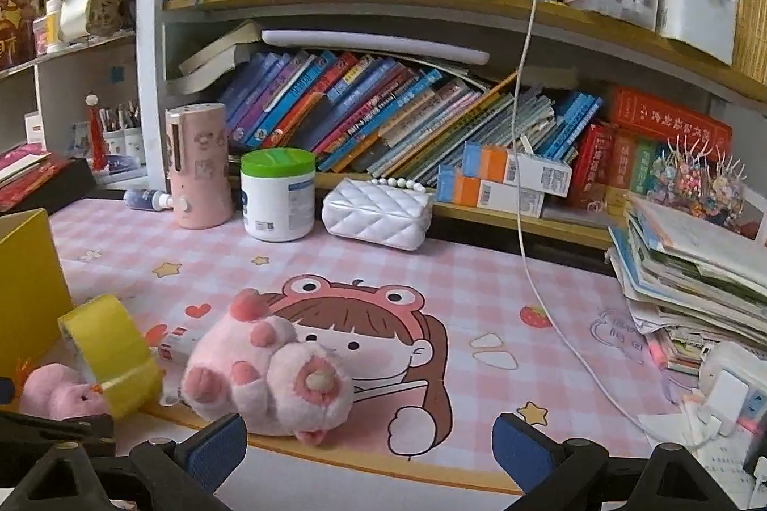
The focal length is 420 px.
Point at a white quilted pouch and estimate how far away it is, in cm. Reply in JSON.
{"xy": [365, 211], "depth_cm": 47.0}
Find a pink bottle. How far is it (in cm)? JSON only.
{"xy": [198, 144], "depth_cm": 46.3}
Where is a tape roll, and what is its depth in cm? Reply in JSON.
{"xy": [113, 354], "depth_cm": 22.9}
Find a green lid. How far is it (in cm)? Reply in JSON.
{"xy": [273, 162], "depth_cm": 45.6}
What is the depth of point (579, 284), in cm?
46.7
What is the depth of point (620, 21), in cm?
33.0
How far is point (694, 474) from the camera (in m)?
0.066
